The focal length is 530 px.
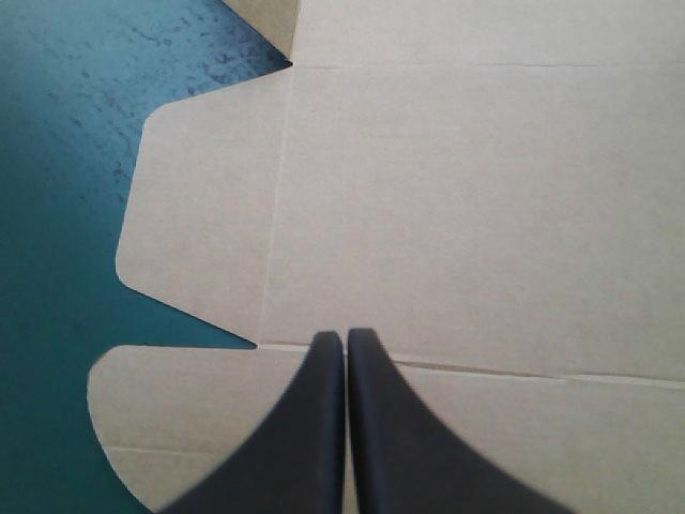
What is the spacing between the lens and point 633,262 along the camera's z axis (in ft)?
0.960

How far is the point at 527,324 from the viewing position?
0.949 ft

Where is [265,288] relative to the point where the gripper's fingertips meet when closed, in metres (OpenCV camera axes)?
(-0.044, 0.003, 0.193)

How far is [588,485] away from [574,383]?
0.048 metres

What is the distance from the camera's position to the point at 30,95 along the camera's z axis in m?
0.376

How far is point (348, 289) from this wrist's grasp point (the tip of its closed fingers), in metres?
0.186

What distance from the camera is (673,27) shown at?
33.4cm

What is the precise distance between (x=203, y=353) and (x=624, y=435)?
226 mm

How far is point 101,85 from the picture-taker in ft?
1.220

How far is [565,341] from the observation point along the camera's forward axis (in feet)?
0.934

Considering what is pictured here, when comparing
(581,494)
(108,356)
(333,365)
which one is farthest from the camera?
(108,356)

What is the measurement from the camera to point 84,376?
0.313 meters

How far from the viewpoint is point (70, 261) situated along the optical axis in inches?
13.20

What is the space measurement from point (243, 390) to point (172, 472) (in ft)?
0.184

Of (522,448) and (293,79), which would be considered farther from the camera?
(293,79)

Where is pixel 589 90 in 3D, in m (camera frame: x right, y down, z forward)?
(0.153, -0.086, 0.326)

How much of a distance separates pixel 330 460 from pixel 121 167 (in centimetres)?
32.2

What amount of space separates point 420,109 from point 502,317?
0.137m

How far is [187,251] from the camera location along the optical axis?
1.072ft

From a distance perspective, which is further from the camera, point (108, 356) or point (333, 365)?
point (108, 356)

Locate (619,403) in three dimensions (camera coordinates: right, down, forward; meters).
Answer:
(0.143, 0.088, 0.273)

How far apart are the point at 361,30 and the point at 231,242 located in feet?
0.545

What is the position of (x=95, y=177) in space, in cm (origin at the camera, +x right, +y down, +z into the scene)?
(-16.0, -3.5, 35.1)

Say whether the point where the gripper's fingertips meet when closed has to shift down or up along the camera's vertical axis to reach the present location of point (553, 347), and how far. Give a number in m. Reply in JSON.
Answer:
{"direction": "down", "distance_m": 0.031}

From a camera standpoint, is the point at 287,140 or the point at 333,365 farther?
the point at 287,140

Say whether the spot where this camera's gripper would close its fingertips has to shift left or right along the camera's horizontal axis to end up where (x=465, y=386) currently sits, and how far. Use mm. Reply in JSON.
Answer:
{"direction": "right", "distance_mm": 66}

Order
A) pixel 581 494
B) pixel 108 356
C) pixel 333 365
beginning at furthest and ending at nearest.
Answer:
pixel 108 356
pixel 581 494
pixel 333 365
